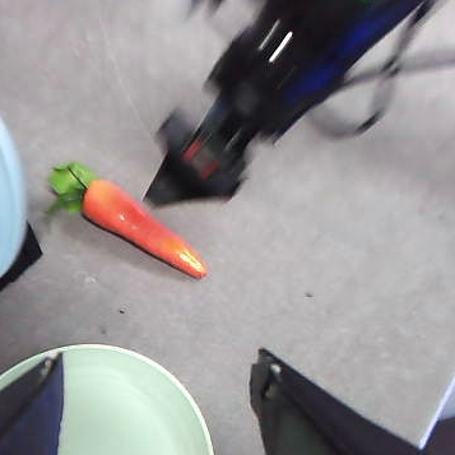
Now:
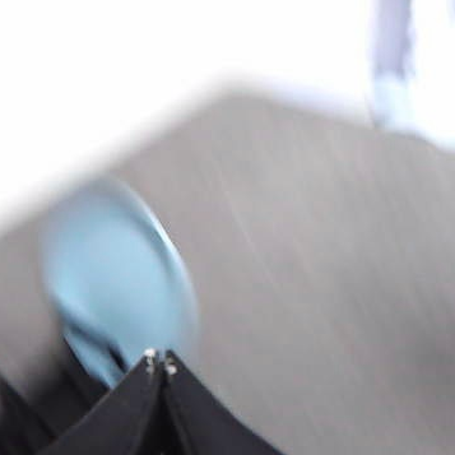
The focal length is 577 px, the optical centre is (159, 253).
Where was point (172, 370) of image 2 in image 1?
on the gripper
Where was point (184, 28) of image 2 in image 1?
out of view
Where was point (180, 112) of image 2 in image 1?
out of view
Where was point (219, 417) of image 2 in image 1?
on the gripper
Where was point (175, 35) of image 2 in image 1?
out of view
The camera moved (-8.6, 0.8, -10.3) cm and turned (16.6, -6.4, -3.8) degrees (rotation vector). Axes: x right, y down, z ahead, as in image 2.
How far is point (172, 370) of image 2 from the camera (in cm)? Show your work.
Same point in image 1: it moves with the camera, so can't triangulate
Depth ≈ 11.9 cm
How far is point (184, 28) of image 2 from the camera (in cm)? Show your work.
Same point in image 1: out of view, so can't triangulate
Depth ≈ 102.4 cm
